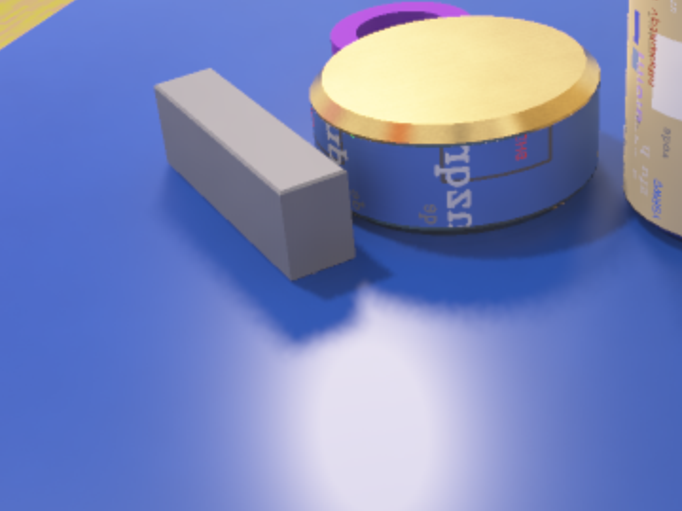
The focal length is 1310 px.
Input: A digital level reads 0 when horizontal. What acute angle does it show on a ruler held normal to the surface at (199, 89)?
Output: Around 90°.
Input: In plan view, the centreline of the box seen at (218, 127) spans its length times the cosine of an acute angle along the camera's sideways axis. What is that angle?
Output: Around 61°.
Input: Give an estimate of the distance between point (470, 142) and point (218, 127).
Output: Around 0.08 meters.
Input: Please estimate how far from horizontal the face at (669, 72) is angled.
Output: Around 90°.
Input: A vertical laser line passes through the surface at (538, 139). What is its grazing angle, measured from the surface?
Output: Around 1°.
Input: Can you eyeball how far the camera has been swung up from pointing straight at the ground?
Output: Around 59°.
